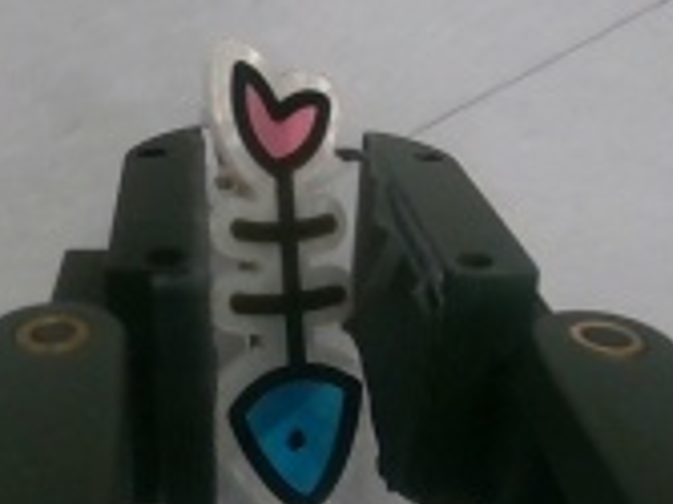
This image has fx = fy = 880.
> What depth would a depth sensor at the camera report for the small flat fish-bone charm seen at <284, 300>? (in centimeters)
10.4 cm or so.
> What's the range from the camera to point <191, 433>? (in centimeters)
8.6 cm, roughly.
> i need the depth for point <566, 421>
(in centimeters)
Around 7.4 cm.
> What depth does the camera see point <255, 223> at? (in centimeters)
It's 10.4 cm away.
> What's the depth to point <82, 437>? (in centimeters)
6.4 cm.
